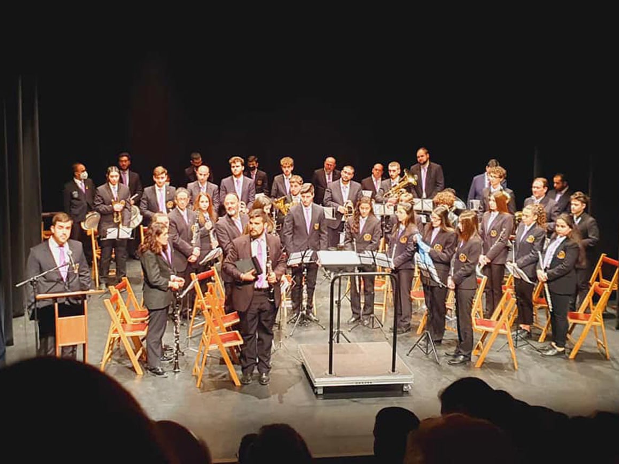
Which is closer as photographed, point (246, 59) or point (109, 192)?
point (109, 192)

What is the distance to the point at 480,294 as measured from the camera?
8311mm

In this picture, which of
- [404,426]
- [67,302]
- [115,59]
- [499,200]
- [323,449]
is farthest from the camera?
[115,59]

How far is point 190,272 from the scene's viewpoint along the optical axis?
9548 mm

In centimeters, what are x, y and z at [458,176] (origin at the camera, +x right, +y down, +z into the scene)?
(309, -115, 1504)

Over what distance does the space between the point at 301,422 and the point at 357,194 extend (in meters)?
6.04

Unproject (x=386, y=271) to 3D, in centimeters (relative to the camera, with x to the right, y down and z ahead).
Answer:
(108, 55, 1019)

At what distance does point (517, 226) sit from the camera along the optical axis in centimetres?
1017

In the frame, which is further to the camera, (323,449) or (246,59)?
(246,59)

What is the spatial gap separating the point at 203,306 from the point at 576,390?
3850 mm

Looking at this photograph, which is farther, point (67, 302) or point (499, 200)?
point (499, 200)

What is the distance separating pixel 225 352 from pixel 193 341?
5.56 feet

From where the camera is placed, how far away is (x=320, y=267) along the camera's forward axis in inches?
526

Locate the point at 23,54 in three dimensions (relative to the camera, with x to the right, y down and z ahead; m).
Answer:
(-3.75, -2.32, 9.55)

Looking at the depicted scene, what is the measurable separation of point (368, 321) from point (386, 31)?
675 centimetres

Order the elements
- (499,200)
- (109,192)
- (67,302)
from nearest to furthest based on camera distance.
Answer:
(67,302) → (499,200) → (109,192)

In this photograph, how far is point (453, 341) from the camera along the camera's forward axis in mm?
8842

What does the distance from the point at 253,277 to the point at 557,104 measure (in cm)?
778

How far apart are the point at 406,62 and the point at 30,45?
7553 millimetres

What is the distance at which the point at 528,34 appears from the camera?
38.3ft

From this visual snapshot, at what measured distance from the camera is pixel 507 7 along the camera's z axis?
11263 millimetres

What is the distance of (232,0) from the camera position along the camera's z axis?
13165 mm

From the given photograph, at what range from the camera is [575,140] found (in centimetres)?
1248
